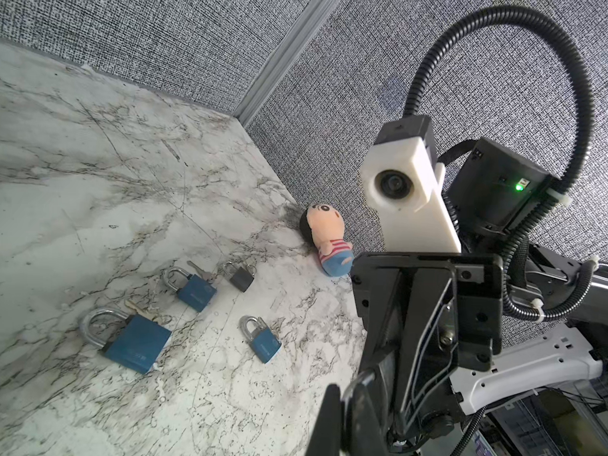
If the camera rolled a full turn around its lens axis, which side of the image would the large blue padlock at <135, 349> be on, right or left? left
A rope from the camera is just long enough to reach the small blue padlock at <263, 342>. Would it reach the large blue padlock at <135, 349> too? yes
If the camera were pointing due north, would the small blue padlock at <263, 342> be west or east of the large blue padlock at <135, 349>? east
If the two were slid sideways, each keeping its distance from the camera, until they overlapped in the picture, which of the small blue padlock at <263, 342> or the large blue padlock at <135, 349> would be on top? the large blue padlock
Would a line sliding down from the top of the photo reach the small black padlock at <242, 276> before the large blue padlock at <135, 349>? yes
